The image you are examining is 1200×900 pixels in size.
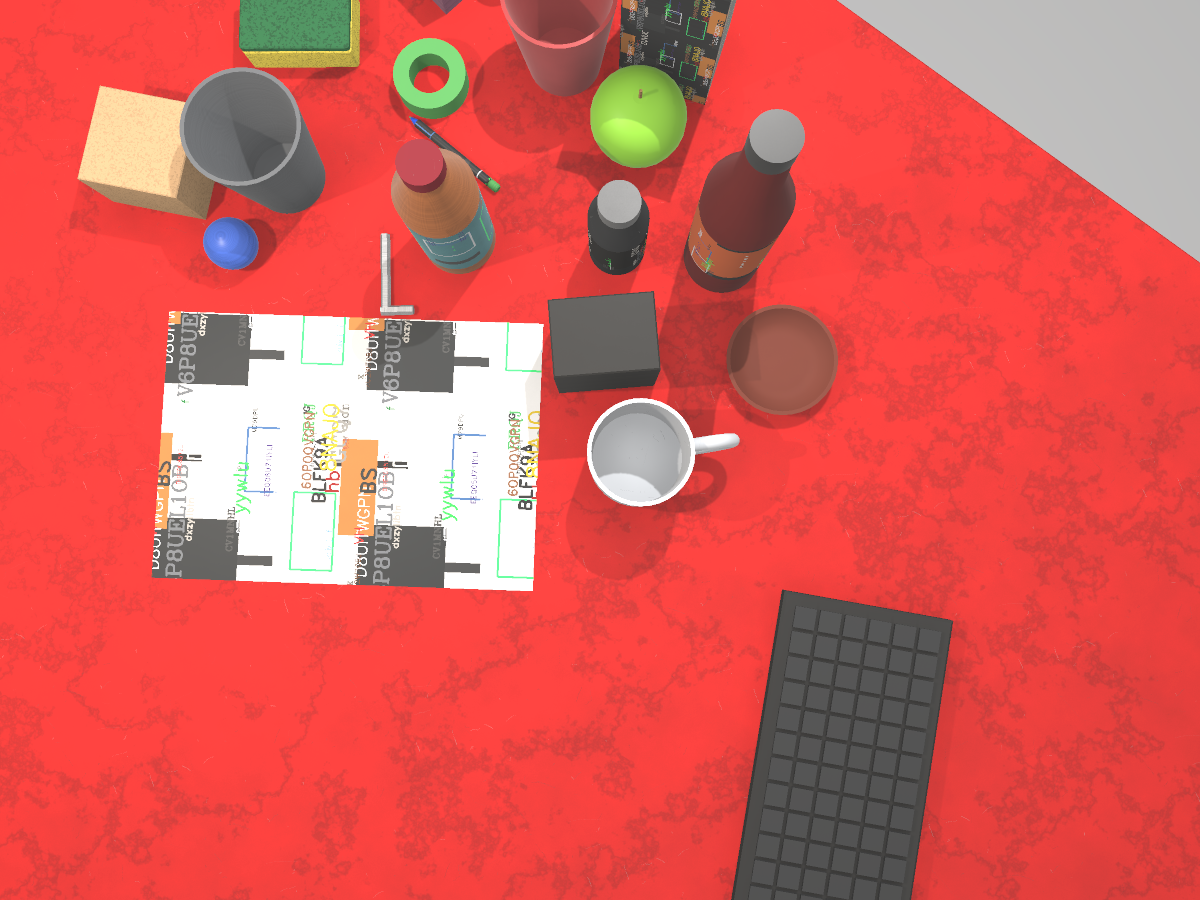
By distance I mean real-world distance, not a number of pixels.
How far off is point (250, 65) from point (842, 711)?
0.690 metres

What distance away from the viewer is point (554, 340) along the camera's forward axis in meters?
0.630

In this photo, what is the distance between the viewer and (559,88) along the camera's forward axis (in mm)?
710

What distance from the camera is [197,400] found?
713 mm

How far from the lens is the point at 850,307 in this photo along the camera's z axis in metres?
0.716

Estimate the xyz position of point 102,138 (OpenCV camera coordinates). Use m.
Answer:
(-0.371, -0.232, 0.674)

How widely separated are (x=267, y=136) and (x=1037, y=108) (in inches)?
53.24

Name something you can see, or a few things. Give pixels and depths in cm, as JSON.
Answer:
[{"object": "hex key", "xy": [387, 282], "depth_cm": 71.2}, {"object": "cup", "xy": [561, 27], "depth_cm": 72.8}]

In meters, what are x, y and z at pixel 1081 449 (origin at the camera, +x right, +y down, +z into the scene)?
(0.377, 0.000, 0.708)

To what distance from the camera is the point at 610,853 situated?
68.9cm

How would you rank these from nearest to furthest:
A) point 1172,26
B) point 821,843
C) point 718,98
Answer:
point 821,843, point 718,98, point 1172,26

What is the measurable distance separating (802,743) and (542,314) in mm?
384

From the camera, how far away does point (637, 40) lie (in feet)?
2.169

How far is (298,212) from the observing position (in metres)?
0.723

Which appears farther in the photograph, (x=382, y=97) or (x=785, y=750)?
(x=382, y=97)

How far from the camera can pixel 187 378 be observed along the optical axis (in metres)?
0.714

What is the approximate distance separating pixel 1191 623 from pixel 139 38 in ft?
3.128
